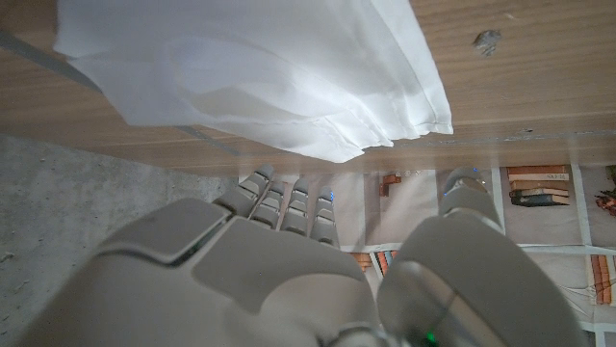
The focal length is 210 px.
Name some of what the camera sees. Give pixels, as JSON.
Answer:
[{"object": "cloth", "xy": [280, 77]}]

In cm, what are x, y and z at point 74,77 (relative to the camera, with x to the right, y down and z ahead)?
(-17.3, -7.0, 15.6)

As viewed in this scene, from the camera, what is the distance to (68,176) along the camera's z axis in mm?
331

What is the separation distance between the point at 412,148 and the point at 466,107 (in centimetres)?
14.9

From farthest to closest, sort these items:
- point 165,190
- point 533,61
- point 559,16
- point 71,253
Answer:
point 165,190 > point 71,253 > point 533,61 > point 559,16

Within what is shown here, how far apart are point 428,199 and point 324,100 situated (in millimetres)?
510

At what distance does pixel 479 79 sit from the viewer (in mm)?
160

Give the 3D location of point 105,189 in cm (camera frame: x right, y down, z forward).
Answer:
(-36.6, 1.4, 37.9)

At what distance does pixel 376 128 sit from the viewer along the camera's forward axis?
220mm

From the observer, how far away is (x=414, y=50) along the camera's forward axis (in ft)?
0.424

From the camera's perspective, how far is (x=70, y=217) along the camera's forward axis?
33.4 cm

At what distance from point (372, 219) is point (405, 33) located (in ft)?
1.703

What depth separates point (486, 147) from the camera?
0.356m

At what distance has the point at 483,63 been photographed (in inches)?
5.58

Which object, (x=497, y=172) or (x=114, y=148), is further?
(x=497, y=172)

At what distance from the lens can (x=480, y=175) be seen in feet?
1.781

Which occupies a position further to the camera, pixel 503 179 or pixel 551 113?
pixel 503 179

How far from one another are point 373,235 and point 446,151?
0.289 meters
